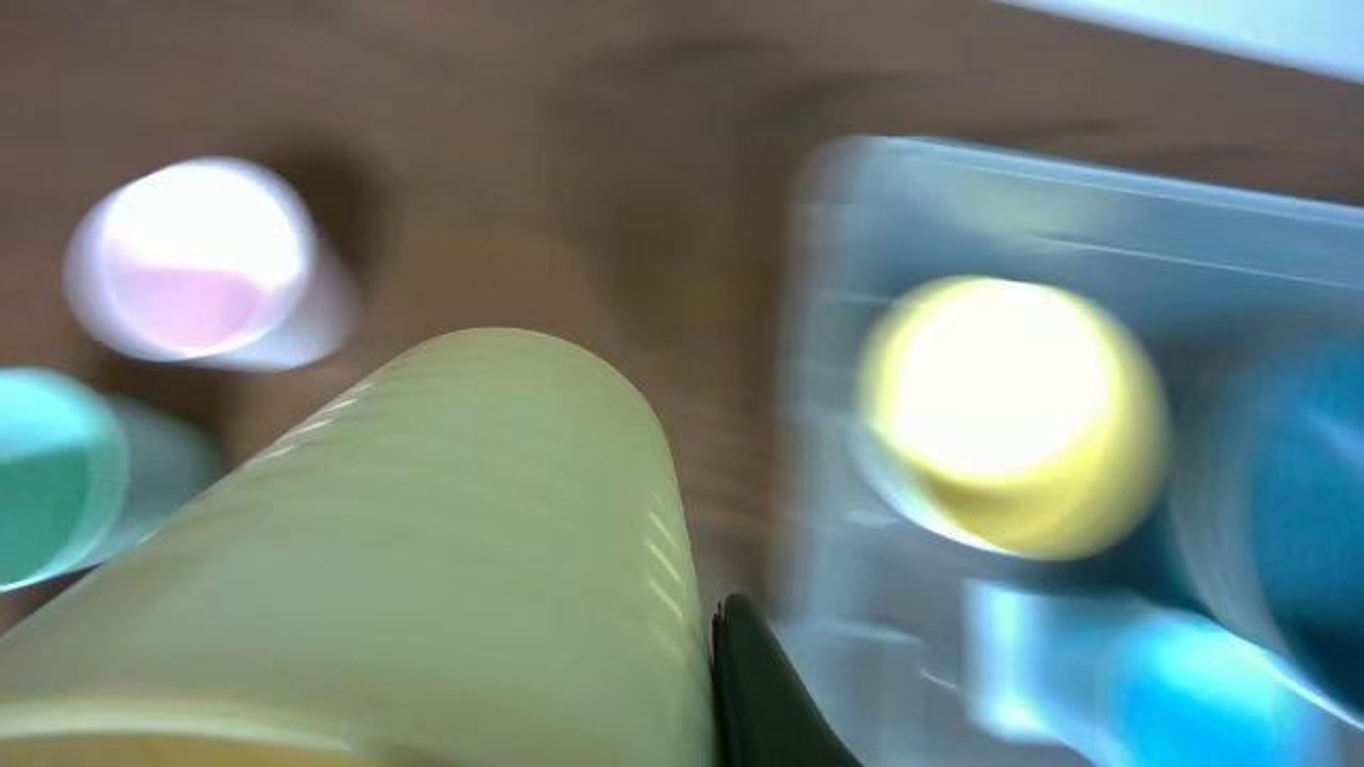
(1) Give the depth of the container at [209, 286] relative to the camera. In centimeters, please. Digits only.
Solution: 30.9
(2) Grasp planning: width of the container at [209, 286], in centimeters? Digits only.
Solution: 8.2
